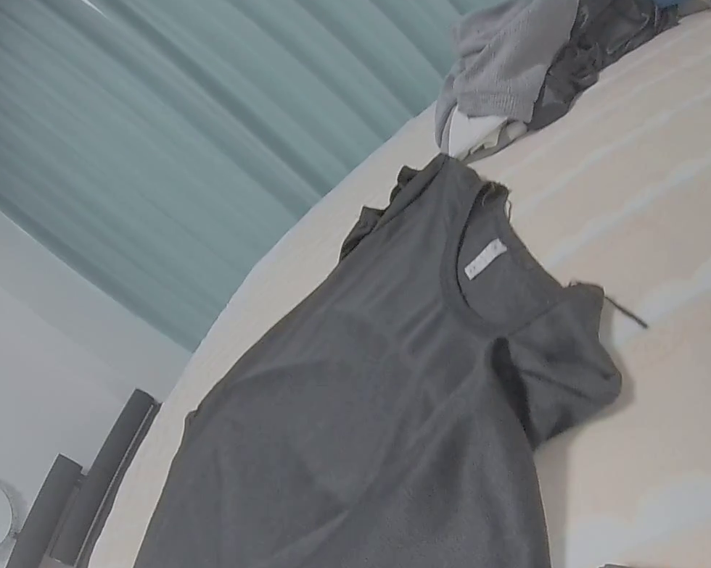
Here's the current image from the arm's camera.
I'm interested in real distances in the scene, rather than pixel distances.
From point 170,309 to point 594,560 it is 284.4 centimetres.
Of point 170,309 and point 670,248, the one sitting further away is point 170,309.
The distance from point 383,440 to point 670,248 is 17.7 centimetres.
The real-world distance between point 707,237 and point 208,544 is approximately 40.0 centimetres.
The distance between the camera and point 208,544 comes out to 26.4 centimetres.
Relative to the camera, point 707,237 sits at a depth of 12.6 centimetres.
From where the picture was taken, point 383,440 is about 19.7 centimetres away.
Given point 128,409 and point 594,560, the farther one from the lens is point 128,409.
